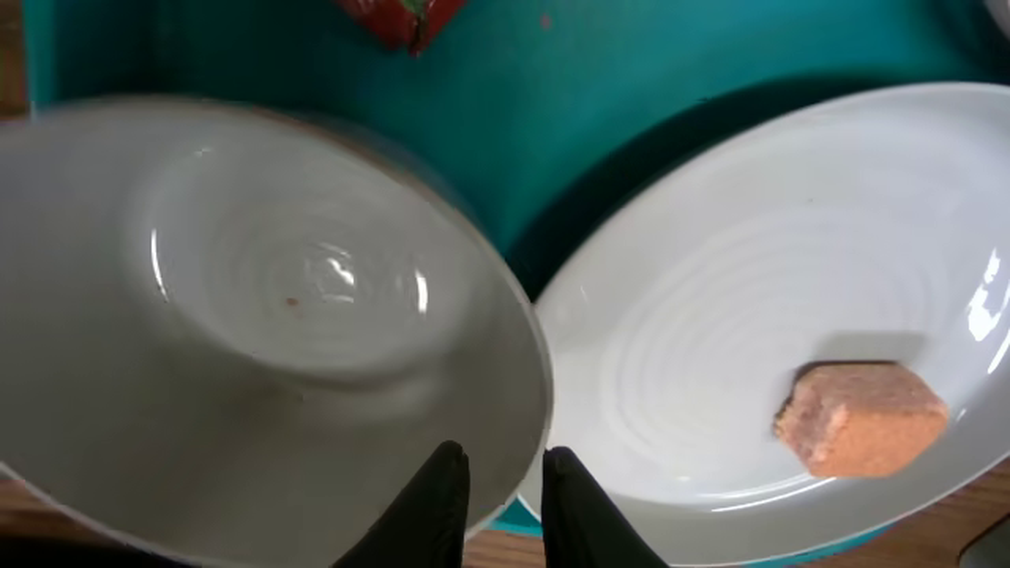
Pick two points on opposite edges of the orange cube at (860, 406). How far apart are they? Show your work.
Real size ≈ 3.9 cm
Edges: (859, 360), (863, 475)
Size in pixels = √((863 − 859)² + (475 − 360)²) = 115 px
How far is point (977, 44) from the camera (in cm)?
11.8
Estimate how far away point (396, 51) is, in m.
0.110
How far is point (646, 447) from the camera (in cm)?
18.9
